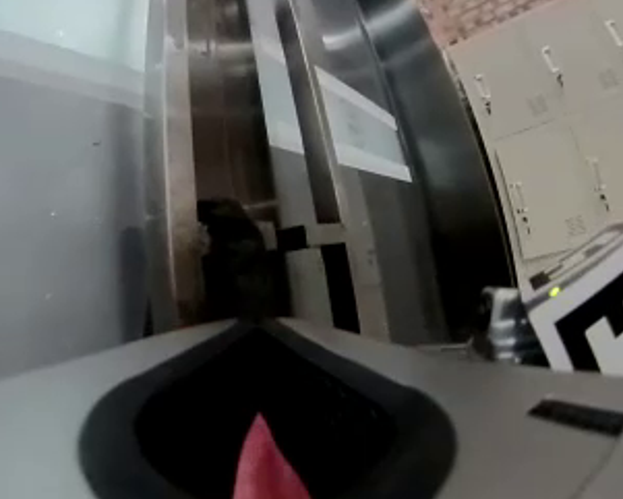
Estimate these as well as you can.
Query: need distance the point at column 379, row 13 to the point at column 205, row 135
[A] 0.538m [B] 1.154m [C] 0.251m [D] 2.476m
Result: [B] 1.154m
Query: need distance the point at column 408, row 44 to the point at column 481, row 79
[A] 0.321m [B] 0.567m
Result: [A] 0.321m
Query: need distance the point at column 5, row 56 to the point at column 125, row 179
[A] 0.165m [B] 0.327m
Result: [A] 0.165m
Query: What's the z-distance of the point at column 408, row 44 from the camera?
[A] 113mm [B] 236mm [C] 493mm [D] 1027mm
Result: [D] 1027mm
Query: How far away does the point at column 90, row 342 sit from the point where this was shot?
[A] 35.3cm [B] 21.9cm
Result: [B] 21.9cm
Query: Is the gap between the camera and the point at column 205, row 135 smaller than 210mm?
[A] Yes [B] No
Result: [B] No
